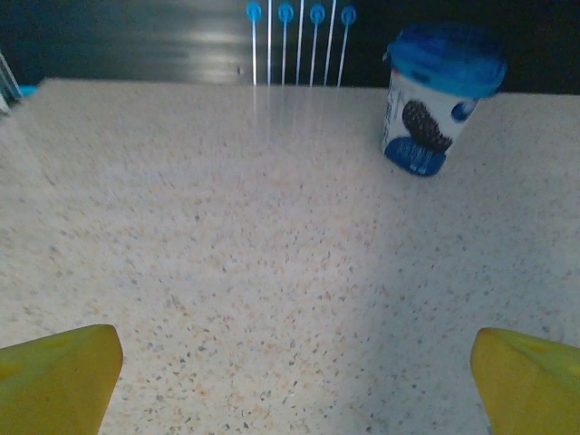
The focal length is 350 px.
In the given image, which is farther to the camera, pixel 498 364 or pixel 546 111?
pixel 546 111

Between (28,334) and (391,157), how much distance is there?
1.046ft

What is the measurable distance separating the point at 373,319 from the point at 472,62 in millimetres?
217

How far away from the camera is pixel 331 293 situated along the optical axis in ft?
0.787

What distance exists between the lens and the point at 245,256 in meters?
0.258

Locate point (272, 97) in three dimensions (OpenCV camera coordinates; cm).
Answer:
(-2.2, -14.9, 43.9)

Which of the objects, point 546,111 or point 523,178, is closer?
point 523,178

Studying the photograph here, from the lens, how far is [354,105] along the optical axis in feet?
1.424

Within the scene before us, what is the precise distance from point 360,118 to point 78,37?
34.9 cm

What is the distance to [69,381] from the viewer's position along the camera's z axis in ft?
0.238

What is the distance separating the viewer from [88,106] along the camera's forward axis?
401mm

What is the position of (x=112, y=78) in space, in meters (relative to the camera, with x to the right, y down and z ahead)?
(-0.228, -0.179, 0.451)

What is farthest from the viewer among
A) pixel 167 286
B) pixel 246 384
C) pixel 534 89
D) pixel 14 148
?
pixel 534 89

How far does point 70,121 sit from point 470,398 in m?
0.433

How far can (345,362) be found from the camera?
0.676 ft

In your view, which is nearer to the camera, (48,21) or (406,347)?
(406,347)

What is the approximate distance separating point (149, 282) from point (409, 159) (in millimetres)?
247

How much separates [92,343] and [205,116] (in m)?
0.350

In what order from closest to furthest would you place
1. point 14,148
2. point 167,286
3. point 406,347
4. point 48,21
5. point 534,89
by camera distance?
point 406,347 < point 167,286 < point 14,148 < point 48,21 < point 534,89

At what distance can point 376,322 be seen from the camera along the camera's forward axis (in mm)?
226

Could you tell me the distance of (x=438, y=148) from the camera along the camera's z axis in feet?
1.009

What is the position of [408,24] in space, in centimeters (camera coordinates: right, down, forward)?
(14.3, -23.4, 42.3)

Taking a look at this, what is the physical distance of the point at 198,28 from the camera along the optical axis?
415 millimetres
